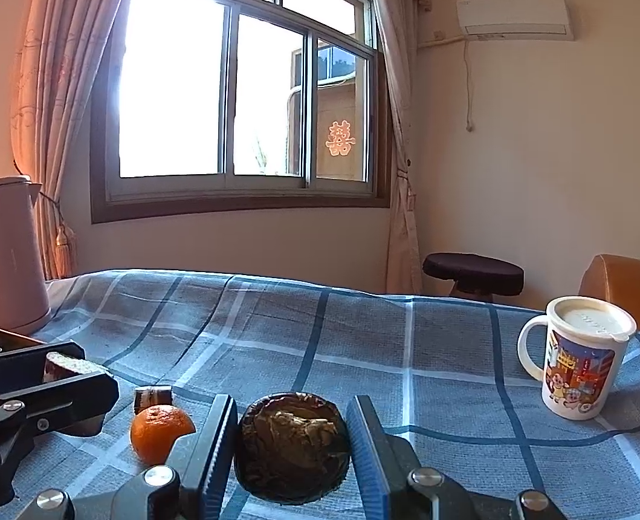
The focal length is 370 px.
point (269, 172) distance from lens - 72.1 in
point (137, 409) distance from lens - 9.3 in
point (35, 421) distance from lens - 3.6 in
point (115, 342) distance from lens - 15.6 in
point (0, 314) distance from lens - 14.7 in
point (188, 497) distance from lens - 2.5 in
